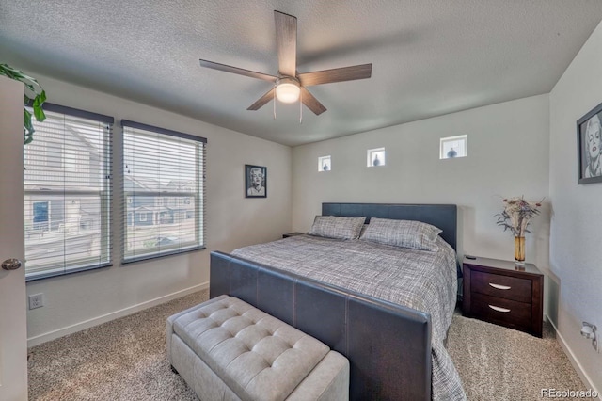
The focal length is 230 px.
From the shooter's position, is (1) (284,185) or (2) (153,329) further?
(1) (284,185)

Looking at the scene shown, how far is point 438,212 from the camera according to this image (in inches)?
117

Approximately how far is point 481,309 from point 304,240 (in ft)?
6.85

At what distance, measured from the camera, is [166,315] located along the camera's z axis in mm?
2566

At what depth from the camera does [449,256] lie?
250cm

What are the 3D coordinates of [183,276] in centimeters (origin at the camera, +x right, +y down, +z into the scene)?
(-160, 103, 310)

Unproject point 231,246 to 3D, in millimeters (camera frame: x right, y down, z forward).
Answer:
(-1122, 740, 3691)

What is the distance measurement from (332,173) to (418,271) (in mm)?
2578

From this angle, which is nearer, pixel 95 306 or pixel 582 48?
pixel 582 48

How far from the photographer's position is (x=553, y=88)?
89.7 inches

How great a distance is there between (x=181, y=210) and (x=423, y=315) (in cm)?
299

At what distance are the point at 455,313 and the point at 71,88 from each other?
4631mm

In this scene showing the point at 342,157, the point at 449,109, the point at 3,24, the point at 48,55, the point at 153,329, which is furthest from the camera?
the point at 342,157

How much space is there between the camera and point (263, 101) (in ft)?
6.82

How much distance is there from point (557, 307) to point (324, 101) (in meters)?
3.05

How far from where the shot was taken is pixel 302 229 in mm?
4648

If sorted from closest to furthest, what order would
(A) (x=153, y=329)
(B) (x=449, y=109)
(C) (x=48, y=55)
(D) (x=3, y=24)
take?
1. (D) (x=3, y=24)
2. (C) (x=48, y=55)
3. (A) (x=153, y=329)
4. (B) (x=449, y=109)

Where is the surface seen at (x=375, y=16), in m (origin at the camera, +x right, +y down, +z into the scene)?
(0.46, -1.14, 1.41)

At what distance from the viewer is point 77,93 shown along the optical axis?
2.25 m

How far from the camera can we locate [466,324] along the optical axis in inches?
91.4

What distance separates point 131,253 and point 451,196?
4.02 meters

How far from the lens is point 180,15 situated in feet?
4.60

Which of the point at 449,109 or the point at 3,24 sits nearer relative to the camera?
the point at 3,24
